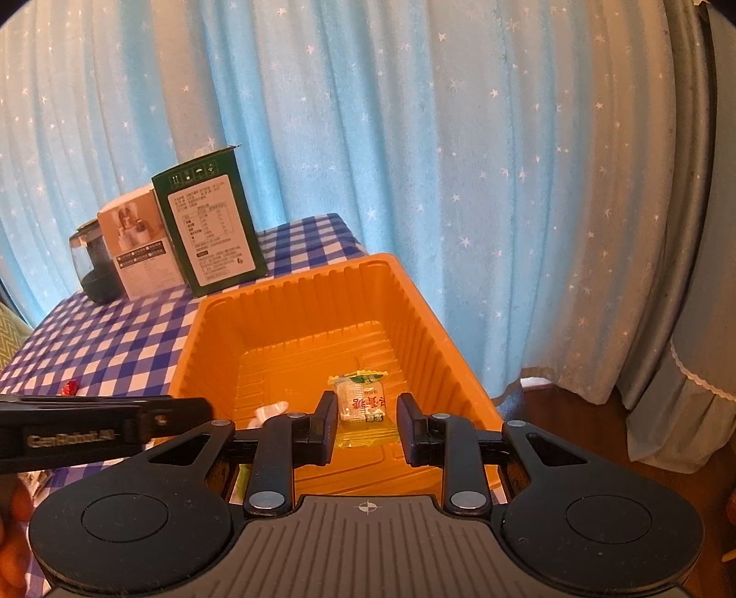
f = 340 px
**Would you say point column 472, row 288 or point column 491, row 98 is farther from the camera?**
point column 472, row 288

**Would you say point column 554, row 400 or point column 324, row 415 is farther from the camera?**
point column 554, row 400

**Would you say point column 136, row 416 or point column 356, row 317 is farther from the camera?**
point column 356, row 317

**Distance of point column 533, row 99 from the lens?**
585 millimeters

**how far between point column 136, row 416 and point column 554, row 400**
1273 millimeters

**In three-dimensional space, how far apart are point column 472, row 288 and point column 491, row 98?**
469 millimeters

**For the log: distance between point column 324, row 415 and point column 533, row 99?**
801 millimeters

